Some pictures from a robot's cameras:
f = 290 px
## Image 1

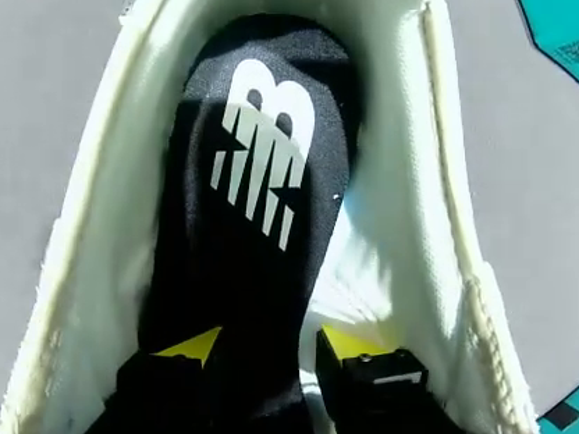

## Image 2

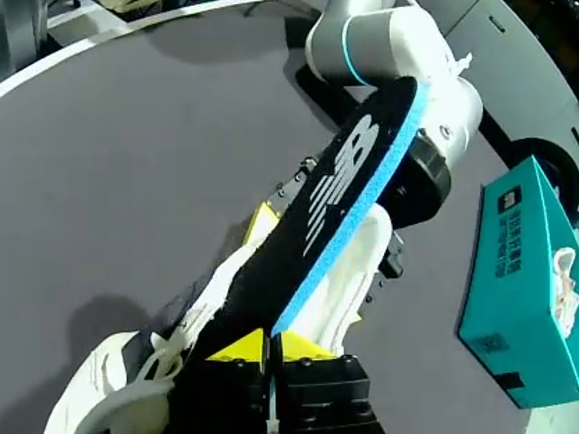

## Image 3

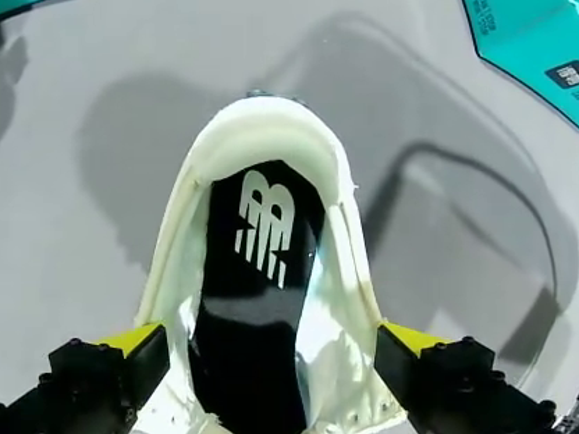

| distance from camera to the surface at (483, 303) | 9.4 inches |
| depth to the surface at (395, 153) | 8.5 inches |
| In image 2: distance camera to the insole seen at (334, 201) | 4.5 inches |
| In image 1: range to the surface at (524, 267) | 6.4 inches |
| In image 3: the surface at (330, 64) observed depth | 8.0 inches |
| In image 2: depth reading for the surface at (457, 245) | 15.8 inches |
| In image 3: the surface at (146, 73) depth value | 7.1 inches |
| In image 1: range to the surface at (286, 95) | 3.8 inches |
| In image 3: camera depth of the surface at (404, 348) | 3.2 inches |
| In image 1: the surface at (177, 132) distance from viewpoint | 3.7 inches |
